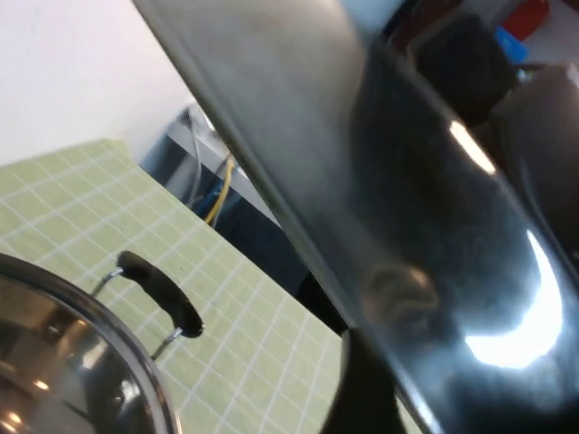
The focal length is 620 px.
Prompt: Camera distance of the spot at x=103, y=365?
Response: 41.4 cm.

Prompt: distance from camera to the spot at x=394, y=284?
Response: 9.3 cm.

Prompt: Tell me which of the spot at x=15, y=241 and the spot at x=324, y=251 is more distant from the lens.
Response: The spot at x=15, y=241.

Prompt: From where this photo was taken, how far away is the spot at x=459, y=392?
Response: 9.2 cm.

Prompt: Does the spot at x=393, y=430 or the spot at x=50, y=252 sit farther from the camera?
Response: The spot at x=50, y=252.

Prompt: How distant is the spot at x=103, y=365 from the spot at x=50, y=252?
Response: 30.2 cm.

